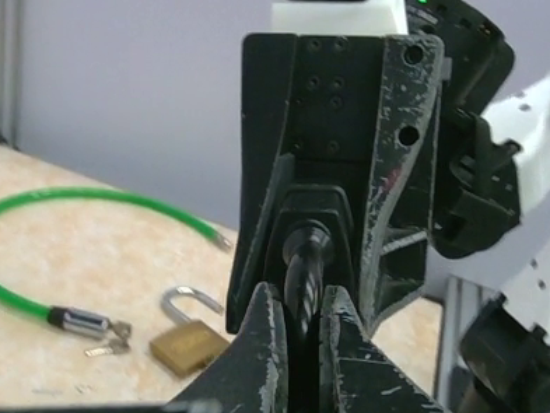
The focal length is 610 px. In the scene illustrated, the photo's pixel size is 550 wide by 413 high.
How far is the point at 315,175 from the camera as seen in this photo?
0.246 meters

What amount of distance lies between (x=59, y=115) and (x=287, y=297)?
904 mm

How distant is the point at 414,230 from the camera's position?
0.782 ft

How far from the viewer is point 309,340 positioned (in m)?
0.104

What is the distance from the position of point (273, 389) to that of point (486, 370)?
48.2 cm

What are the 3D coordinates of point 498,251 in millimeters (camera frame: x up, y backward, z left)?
(-63, -827, -313)

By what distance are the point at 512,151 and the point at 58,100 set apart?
0.767 meters

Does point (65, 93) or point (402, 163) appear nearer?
point (402, 163)

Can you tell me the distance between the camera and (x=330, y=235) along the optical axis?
17.2 cm

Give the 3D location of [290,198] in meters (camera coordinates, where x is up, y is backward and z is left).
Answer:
(0.003, -0.190, -0.005)

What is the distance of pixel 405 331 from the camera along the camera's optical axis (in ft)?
2.370

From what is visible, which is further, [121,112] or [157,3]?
[121,112]

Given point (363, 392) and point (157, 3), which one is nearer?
point (363, 392)

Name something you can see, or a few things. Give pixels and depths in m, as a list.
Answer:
- black-headed key (307,252): 0.155 m

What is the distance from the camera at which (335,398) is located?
0.079 m

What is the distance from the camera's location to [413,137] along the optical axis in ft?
0.726

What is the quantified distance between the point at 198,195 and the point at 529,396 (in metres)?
0.581

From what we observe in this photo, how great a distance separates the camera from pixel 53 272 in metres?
0.676
